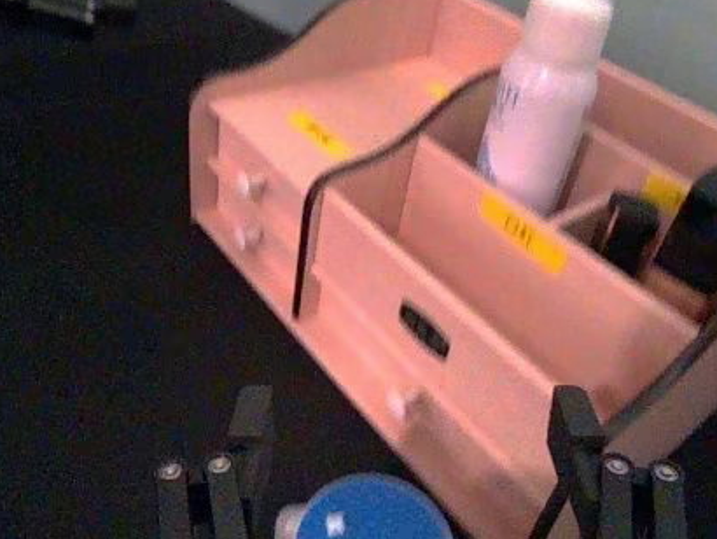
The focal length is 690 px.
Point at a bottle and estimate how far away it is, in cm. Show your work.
Location: (549, 79)
Edges: (500, 78), (588, 108)
Apparent size = √((588 - 500)² + (108 - 78)²) = 93 px
Real size ≈ 4.1 cm
Distance = focal length · real size / apparent size = 690 · 4.1 / 93 = 30.4 cm
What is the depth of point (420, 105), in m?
0.428
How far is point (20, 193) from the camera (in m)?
0.428
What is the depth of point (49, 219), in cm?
41.3
